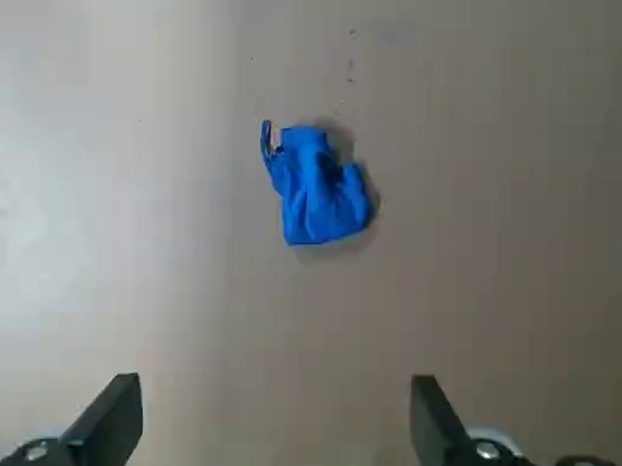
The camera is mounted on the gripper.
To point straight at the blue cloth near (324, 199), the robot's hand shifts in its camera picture up.
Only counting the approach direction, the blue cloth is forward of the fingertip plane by 15 in.
